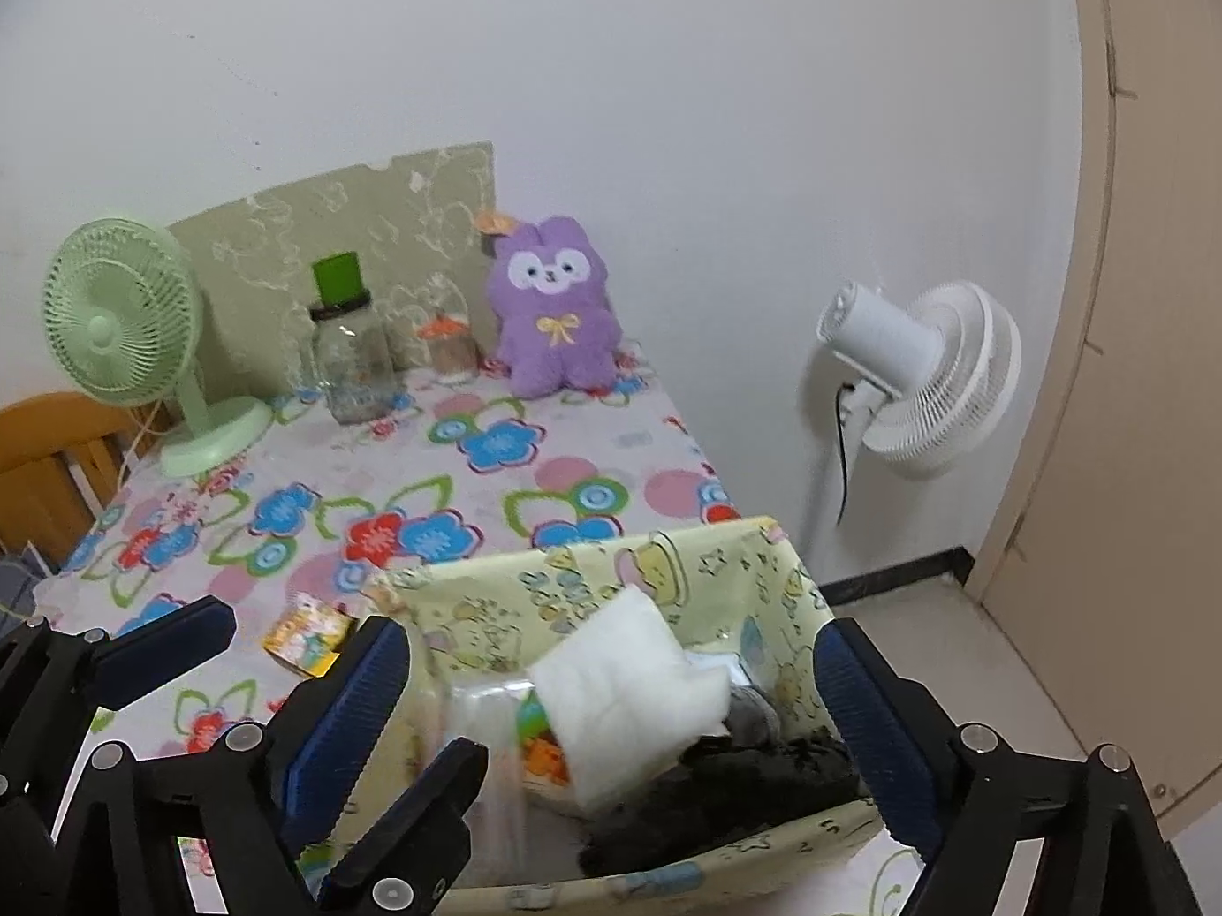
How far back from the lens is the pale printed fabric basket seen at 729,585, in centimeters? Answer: 26.8cm.
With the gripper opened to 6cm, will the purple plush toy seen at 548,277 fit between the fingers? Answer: No.
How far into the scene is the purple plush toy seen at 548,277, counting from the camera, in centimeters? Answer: 56.9cm.
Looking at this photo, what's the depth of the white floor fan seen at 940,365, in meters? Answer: 0.588m.
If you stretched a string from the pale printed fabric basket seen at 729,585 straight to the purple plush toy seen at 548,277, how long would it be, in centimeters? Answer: 42.5cm.
